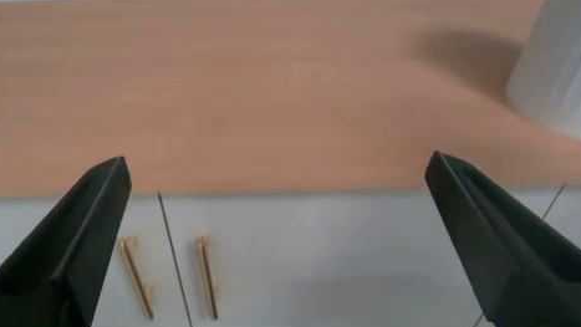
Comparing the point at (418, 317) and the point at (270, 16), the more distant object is the point at (270, 16).
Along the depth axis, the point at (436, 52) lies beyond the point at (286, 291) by 103 mm.
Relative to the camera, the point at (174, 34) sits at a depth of 629 mm.
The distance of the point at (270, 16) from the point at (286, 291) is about 459 mm.
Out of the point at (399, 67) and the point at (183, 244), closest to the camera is the point at (183, 244).
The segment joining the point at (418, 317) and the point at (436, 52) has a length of 371 mm.
